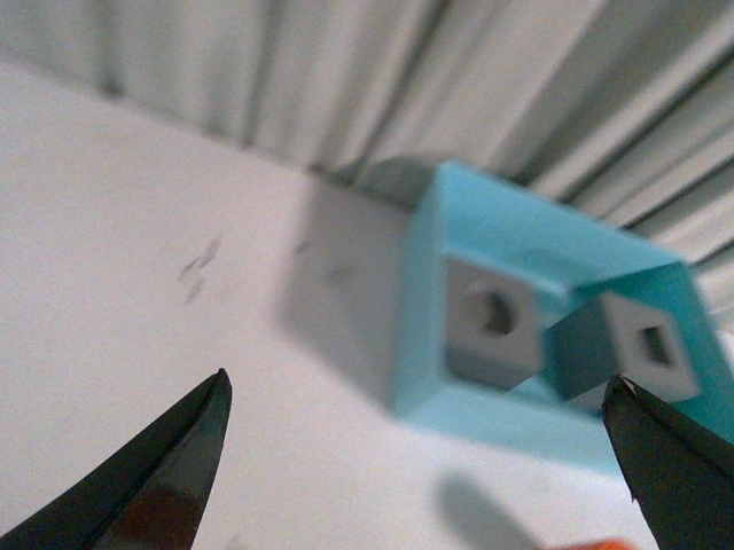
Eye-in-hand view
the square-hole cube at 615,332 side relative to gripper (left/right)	Right
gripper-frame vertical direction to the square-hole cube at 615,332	Down
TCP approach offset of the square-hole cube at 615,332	10 in
